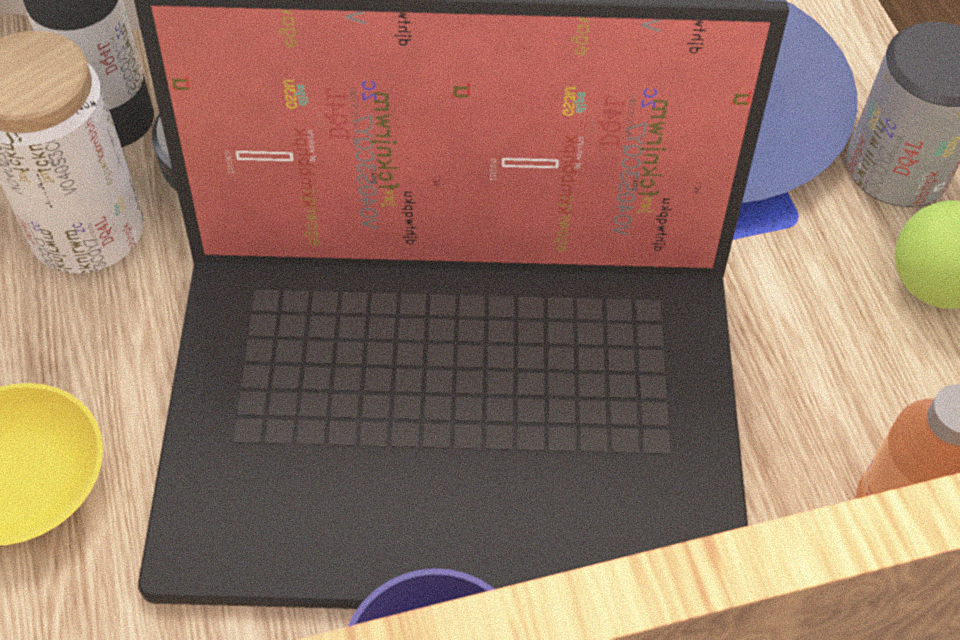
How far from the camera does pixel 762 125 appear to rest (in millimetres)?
930

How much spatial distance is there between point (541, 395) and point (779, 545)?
1.495 ft

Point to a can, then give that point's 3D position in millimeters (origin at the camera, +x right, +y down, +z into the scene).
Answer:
[911,119], at (277, -129, 826)

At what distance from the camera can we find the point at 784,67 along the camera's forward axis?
95.8 centimetres

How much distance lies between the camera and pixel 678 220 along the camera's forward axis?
2.649 feet

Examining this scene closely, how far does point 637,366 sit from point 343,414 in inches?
7.32

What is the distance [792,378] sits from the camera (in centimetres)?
81.9

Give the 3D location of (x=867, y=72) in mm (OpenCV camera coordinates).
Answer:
(291, -186, 967)

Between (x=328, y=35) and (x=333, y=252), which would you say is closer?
(x=328, y=35)

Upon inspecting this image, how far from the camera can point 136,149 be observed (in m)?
0.914

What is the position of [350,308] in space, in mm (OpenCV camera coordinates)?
(-83, -7, 828)

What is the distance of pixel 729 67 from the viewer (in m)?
0.714

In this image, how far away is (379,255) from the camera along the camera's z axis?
83.8cm

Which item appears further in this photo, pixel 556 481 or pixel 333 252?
pixel 333 252

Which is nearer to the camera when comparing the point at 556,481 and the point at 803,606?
the point at 803,606

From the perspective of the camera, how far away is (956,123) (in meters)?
0.821

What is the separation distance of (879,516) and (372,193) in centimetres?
49.8

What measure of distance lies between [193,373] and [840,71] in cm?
51.3
